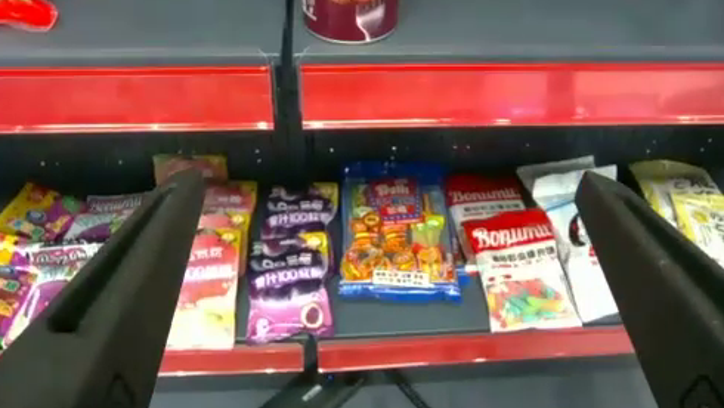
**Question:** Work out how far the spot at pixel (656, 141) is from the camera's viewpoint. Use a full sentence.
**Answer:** The spot at pixel (656, 141) is at a depth of 0.808 meters.

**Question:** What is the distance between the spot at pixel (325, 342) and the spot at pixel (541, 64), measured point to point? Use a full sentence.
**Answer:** From the spot at pixel (325, 342) to the spot at pixel (541, 64) it is 0.434 meters.

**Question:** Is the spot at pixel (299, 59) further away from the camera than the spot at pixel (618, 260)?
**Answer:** yes

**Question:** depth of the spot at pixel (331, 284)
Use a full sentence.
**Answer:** The camera depth at the spot at pixel (331, 284) is 0.661 meters.

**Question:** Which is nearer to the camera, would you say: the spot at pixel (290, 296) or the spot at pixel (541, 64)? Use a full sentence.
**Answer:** Between the spot at pixel (541, 64) and the spot at pixel (290, 296), the nearer to the camera turns out to be the spot at pixel (541, 64).

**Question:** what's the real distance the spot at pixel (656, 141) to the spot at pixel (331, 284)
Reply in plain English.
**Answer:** Straight-line distance, the spot at pixel (656, 141) to the spot at pixel (331, 284): 0.591 meters.

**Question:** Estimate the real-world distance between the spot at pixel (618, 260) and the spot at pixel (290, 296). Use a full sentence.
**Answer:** Between the spot at pixel (618, 260) and the spot at pixel (290, 296), the distance is 0.559 meters.

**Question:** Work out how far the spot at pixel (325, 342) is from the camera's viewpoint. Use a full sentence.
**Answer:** From the lens, the spot at pixel (325, 342) is about 0.617 meters away.

